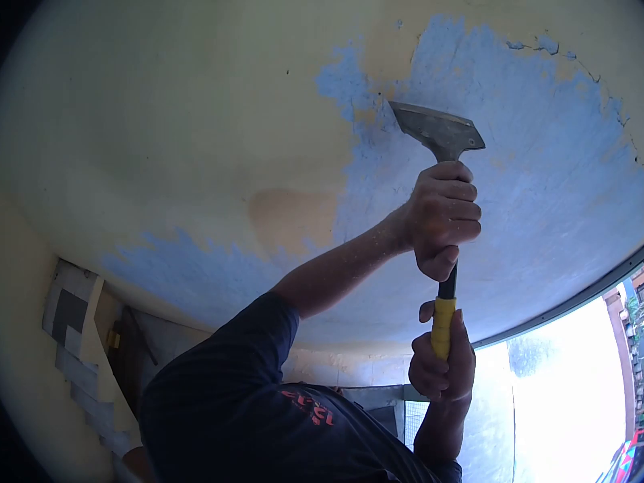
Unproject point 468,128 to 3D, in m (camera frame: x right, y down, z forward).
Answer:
(0.157, -0.123, 0.213)

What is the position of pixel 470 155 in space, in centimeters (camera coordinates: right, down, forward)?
(18.6, -10.9, 25.8)

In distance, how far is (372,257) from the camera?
29.7cm

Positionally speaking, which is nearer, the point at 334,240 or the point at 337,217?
the point at 337,217

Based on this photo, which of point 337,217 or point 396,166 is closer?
point 396,166

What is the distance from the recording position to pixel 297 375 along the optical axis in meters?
2.032

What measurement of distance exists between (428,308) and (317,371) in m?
2.187

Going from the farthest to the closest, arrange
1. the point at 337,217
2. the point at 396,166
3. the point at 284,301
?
the point at 337,217 → the point at 284,301 → the point at 396,166

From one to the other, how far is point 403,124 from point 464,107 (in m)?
0.078

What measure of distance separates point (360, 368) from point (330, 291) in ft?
6.882

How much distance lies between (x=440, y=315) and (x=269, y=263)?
423 mm

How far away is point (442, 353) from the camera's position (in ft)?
0.723

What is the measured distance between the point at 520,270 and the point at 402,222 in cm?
52.8

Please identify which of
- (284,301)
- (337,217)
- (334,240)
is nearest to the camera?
(284,301)

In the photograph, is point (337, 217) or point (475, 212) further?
point (337, 217)

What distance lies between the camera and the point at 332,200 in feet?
1.190

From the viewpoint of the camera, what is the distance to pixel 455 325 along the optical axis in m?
0.213

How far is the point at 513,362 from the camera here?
237.1 centimetres

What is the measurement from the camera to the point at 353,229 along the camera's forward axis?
42.4cm

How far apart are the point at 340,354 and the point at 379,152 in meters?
2.223

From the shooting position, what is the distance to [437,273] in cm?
20.6

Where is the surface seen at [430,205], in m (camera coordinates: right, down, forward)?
(0.094, -0.031, 0.200)

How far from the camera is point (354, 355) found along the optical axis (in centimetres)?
213.4
